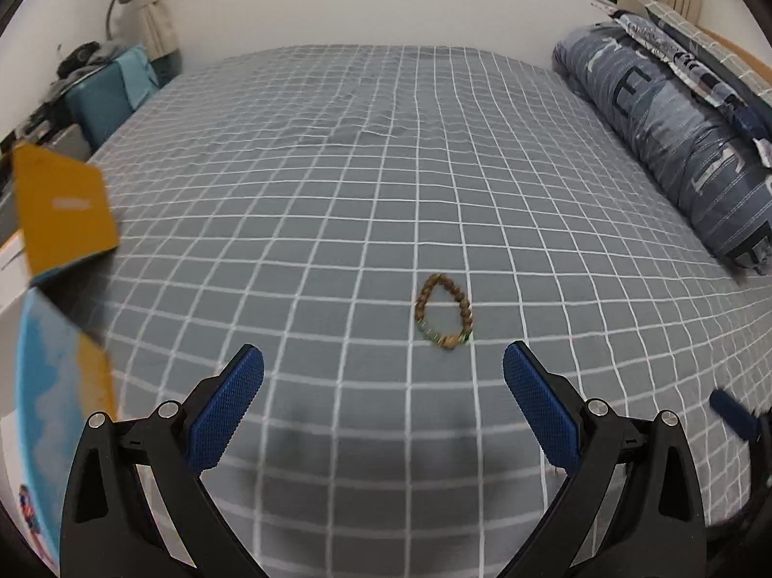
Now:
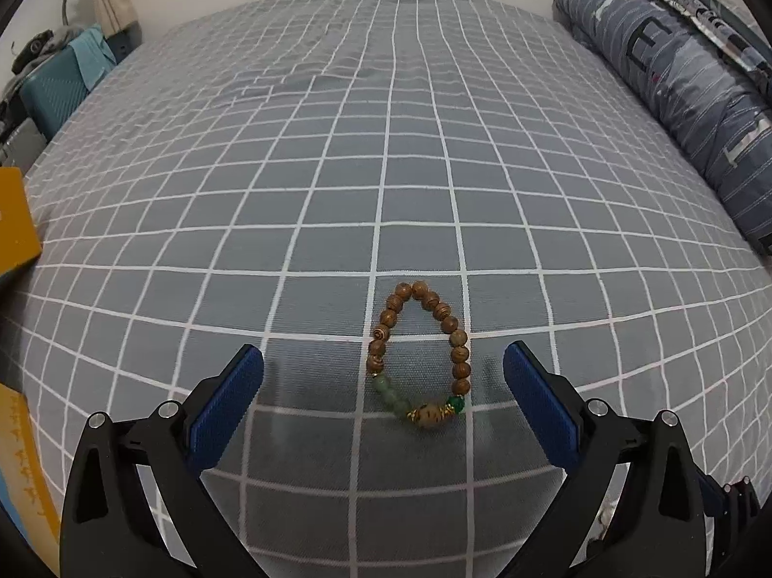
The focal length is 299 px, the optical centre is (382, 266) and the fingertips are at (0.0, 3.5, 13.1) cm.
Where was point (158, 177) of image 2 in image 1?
[245, 199]
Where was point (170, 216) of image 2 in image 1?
[264, 229]
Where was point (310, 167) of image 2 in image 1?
[367, 205]
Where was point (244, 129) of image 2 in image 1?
[311, 171]
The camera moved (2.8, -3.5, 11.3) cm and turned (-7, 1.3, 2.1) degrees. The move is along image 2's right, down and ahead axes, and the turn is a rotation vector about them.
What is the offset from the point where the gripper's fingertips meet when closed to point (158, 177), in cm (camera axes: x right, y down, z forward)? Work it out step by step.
Match in image 1: (245, 199)
Lens distortion: too large to triangulate
Depth by eye ~ 22.1 cm
Right of the camera ~ -21.9 cm
Down from the camera ~ -8.7 cm
From the fingertips = (right, down, depth) - fingertips = (-21.9, -8.7, 22.1) - (0.0, 3.5, 13.1) = (-21.9, -12.2, 9.0) cm
Is that point where the fingertips would close? no
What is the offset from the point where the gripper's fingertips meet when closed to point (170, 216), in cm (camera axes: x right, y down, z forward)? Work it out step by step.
Match in image 1: (264, 229)
Lens distortion: too large to triangulate
Depth by eye ~ 19.0 cm
Right of the camera ~ -16.7 cm
Down from the camera ~ -4.0 cm
From the fingertips = (right, down, depth) - fingertips = (-16.7, -4.0, 19.0) - (0.0, 3.5, 13.1) = (-16.7, -7.5, 5.9) cm
Is that point where the fingertips would close? no
